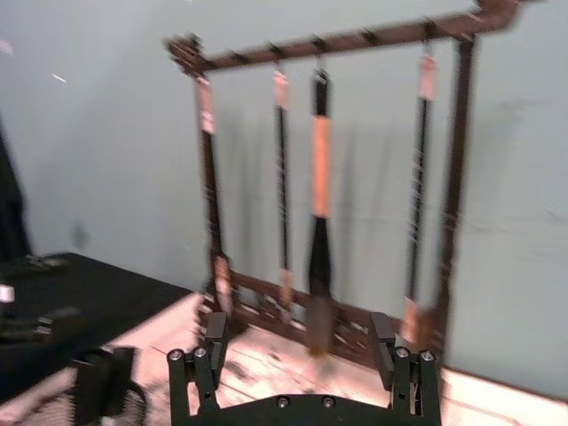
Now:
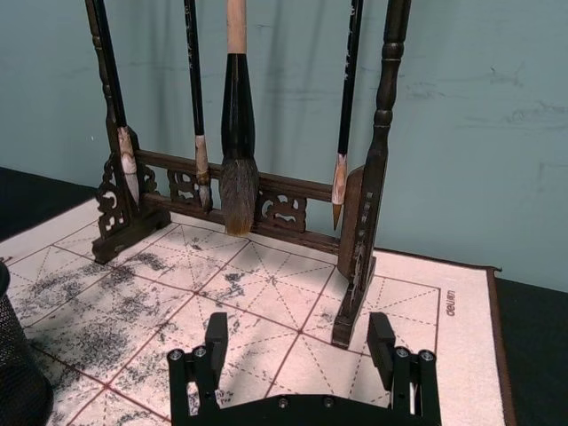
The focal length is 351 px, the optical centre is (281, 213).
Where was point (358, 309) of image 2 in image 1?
out of view
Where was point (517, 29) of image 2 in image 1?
out of view
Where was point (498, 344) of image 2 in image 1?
out of view
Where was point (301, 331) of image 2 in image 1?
out of view
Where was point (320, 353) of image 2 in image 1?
out of view
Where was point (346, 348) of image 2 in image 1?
out of view
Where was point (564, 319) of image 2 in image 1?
out of view
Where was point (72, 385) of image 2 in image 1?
out of view
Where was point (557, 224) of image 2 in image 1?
out of view
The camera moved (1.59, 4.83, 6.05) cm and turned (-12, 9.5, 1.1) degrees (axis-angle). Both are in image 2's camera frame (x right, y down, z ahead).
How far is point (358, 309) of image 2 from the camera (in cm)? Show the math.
In image 1: out of view, so can't triangulate
Depth ≈ 27.4 cm
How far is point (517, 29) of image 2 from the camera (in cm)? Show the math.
In image 1: out of view, so can't triangulate
Depth ≈ 27.3 cm
